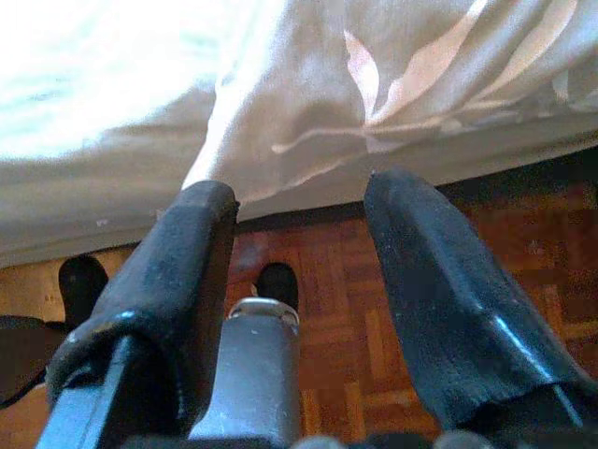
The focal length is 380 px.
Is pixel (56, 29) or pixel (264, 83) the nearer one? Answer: pixel (264, 83)
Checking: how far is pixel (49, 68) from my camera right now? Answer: approx. 8.6 in
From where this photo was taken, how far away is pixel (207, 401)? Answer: approx. 2.8 in
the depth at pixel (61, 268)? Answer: approx. 25.0 in
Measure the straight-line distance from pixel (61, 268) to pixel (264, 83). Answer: approx. 25.3 in
